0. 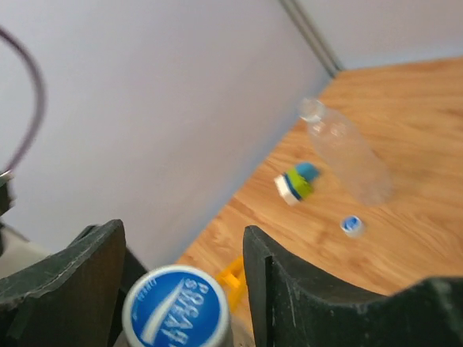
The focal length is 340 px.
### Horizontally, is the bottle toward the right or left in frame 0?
Right.

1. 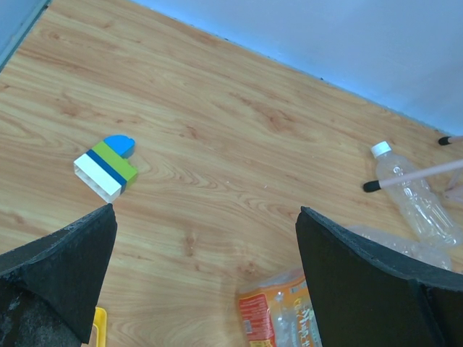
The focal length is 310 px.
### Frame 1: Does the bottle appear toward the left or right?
Right.

